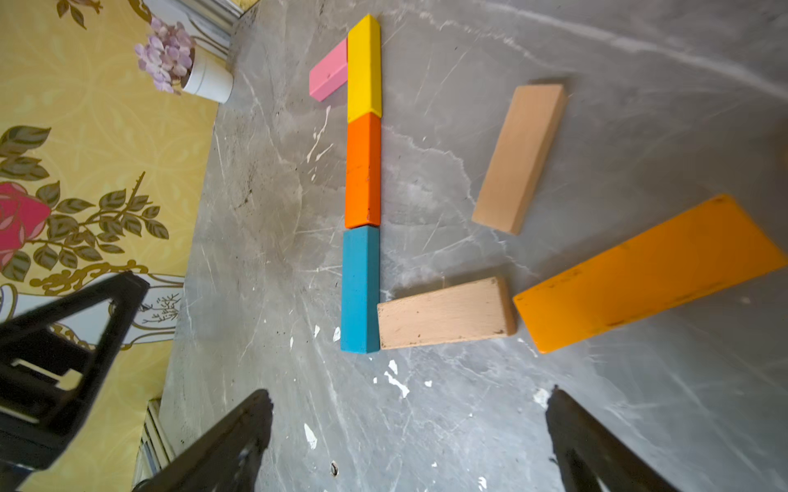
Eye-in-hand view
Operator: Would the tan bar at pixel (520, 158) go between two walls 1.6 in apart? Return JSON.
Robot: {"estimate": true}
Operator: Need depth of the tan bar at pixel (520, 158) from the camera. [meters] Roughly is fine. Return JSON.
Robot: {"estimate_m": 0.15}
